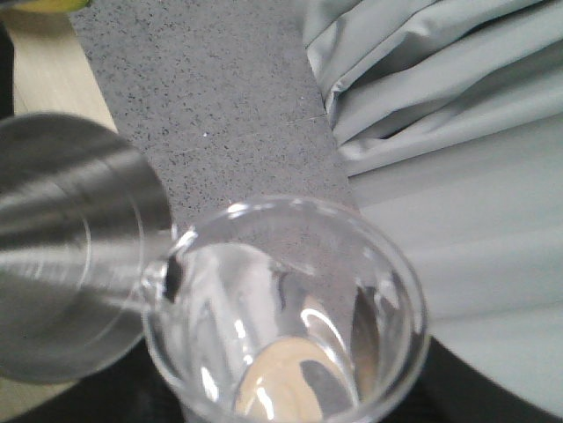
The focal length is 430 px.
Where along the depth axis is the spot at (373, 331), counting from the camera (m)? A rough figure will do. Roughly 0.10 m from the viewpoint.
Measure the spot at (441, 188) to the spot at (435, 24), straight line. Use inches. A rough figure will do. approx 8 in
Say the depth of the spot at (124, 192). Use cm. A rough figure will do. About 10 cm.
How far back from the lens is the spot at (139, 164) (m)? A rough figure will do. Roughly 0.09 m.
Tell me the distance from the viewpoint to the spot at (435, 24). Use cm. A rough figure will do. It's roughly 43 cm from the lens.
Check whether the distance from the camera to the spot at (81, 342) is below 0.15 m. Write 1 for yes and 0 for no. 1
